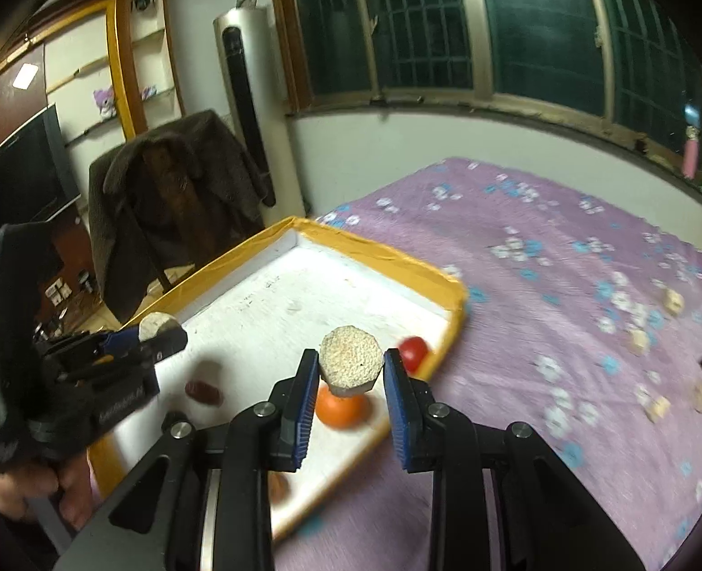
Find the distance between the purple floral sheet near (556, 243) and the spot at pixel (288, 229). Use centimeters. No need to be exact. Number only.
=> 36
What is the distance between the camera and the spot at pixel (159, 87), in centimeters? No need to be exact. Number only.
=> 110
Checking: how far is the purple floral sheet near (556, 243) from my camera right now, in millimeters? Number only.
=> 305
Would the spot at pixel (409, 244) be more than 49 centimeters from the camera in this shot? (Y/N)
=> N
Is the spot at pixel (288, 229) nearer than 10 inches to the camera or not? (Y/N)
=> N
